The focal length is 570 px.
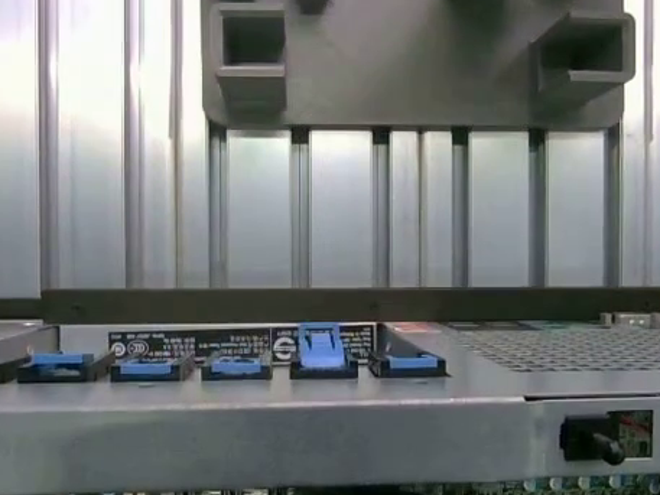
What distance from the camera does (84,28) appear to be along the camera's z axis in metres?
0.27

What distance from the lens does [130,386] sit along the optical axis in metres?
0.12

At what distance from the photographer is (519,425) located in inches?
4.34

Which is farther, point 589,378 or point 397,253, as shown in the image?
point 397,253

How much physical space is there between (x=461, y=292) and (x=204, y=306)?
4.69 inches

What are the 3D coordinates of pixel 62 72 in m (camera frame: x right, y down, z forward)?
(-0.126, -0.082, 0.272)

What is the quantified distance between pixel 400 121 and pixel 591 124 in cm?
9.9

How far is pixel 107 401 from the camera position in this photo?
108 mm

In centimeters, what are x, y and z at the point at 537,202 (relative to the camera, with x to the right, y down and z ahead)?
(10.5, -2.2, 28.8)

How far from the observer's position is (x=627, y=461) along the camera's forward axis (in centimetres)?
11.2

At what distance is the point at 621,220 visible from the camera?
291 millimetres

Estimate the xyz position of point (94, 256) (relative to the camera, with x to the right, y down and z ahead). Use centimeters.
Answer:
(-11.1, 0.4, 26.9)

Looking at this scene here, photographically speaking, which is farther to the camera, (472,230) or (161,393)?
(472,230)

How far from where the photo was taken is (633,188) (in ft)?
0.96

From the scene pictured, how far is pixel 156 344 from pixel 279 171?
0.10 m

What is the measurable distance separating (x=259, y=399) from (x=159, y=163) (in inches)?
7.46

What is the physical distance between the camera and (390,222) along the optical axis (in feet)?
0.92

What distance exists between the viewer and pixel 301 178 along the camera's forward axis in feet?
0.92

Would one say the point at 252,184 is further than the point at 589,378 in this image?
Yes

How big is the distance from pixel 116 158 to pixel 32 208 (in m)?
0.05

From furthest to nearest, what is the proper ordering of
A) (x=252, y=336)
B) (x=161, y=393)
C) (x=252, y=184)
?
(x=252, y=184) > (x=252, y=336) > (x=161, y=393)

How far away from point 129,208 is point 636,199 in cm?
25.4

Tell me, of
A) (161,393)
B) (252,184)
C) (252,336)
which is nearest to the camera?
(161,393)
